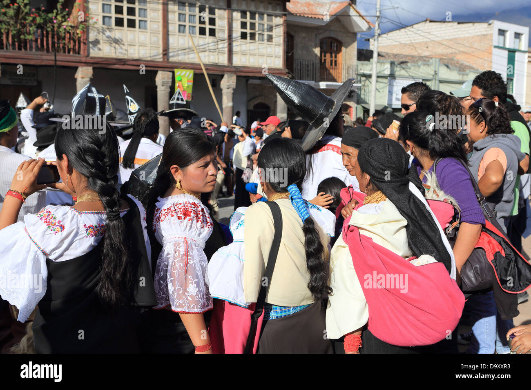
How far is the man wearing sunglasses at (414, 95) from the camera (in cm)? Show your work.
Endpoints: (424, 82), (401, 114)
True size: about 35.9 cm
Apparent size = sqrt((424 - 401)^2 + (114 - 82)^2) = 39 px
Focal length: about 410 px
Distance from the camera = focal length * true size / apparent size = 410 * 35.9 / 39 = 377.4 cm
